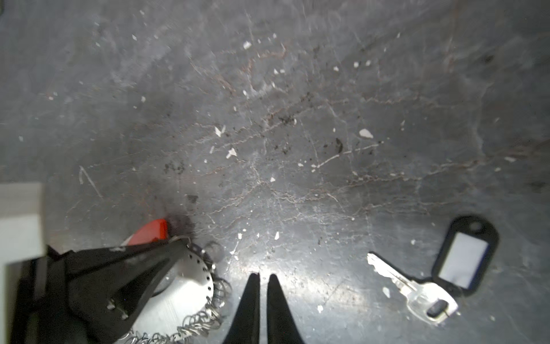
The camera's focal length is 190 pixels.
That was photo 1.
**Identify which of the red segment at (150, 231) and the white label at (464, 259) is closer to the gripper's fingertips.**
white label

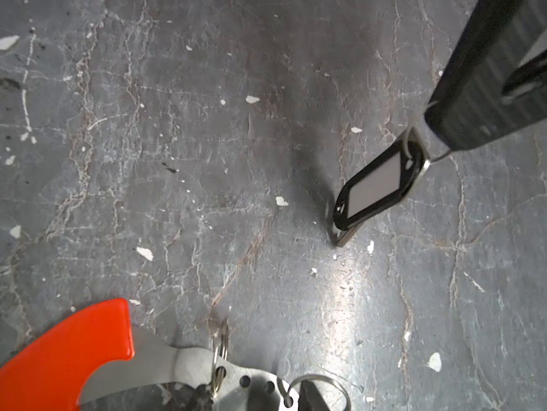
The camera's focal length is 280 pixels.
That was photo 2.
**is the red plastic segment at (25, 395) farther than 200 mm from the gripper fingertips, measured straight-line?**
no

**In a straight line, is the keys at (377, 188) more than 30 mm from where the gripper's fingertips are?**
yes

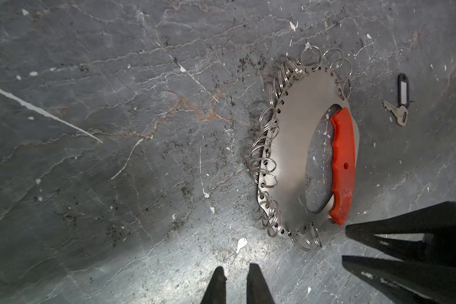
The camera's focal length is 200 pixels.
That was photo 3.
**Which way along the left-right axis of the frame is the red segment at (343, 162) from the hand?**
right

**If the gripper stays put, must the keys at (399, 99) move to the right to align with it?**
no

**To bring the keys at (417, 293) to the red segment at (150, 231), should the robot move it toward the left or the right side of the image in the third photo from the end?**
left

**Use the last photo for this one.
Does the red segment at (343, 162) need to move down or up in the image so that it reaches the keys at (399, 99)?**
up

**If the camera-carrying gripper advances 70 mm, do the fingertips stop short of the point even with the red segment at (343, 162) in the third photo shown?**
yes

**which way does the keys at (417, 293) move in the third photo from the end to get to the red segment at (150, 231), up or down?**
up

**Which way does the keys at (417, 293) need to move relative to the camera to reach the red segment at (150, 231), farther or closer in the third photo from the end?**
farther

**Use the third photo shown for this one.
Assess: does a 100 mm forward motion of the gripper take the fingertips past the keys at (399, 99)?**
no

